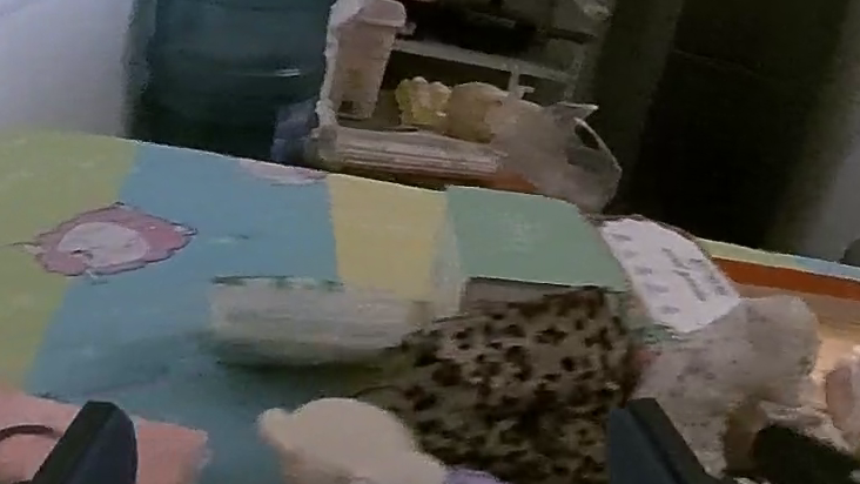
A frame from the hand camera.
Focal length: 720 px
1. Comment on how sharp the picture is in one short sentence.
The picture is blurry and lacks fine detail.
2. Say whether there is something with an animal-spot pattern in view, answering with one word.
Yes
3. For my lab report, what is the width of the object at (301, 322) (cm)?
3.2 centimetres
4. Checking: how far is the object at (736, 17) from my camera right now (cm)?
178.4 centimetres
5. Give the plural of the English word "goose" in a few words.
Geese
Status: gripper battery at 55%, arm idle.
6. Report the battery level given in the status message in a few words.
55%
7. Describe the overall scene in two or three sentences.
A surface with a colourful patchwork-style cover in blue, yellow and green holds a leopard-print item, a pale rounded object and other soft-looking things. Behind it are a shelf with assorted items and a translucent bag, next to a dark area. Two dark gripper fingers show at the bottom of the view.
